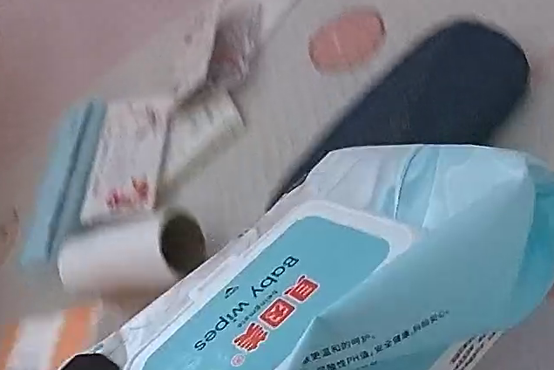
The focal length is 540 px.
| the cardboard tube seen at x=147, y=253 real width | 44 mm |
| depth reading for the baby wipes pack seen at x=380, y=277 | 122 mm |
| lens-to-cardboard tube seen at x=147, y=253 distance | 309 mm |
